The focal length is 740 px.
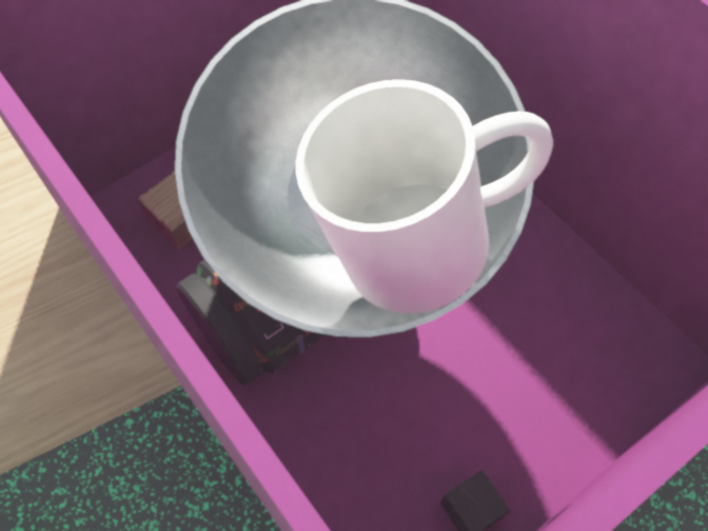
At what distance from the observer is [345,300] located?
41.7 centimetres

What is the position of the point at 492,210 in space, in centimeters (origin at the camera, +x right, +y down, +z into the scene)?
(7.6, -3.0, 41.2)

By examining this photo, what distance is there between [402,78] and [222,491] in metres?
0.277

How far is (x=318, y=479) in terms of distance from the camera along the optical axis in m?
0.464

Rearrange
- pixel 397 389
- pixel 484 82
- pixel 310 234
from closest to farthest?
1. pixel 484 82
2. pixel 310 234
3. pixel 397 389

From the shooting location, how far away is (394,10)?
0.404 m

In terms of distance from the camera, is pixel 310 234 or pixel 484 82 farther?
pixel 310 234

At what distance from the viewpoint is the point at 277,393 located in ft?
1.607

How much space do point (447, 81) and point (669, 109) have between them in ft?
0.394

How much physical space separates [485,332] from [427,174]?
160 mm

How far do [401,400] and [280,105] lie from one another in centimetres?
20.4

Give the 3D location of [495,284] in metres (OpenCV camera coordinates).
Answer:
(0.100, 0.014, 0.528)

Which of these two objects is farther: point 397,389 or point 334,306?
point 397,389

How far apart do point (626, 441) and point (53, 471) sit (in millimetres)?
366

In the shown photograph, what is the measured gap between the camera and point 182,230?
0.526 metres

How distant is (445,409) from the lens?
0.485 m

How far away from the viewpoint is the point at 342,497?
0.459 metres

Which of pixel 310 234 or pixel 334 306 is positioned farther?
pixel 310 234

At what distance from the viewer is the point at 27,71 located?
44.5cm

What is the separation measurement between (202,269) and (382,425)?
15.3cm

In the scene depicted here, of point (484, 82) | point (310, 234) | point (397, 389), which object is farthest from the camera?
point (397, 389)

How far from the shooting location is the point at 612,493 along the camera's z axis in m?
0.249

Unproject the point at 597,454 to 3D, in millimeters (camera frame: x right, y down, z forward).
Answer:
(153, 118, 472)
